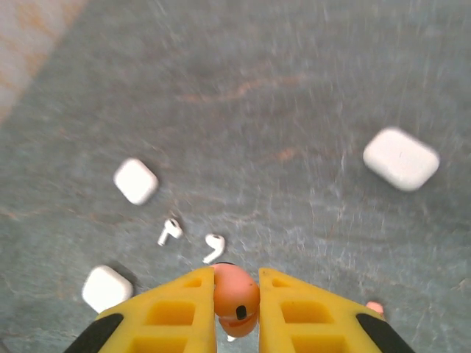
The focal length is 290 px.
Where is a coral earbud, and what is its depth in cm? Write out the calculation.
Position in the image: (235, 290)
Edges: (234, 264), (239, 336)
Apparent size = √((239 - 234)² + (336 - 264)²) = 72 px
Actual size ≈ 2.2 cm
Depth = focal length · actual size / apparent size = 290 · 2.2 / 72 = 8.9 cm
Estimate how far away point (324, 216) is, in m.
0.285
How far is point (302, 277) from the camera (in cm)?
27.2
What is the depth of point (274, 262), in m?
0.286
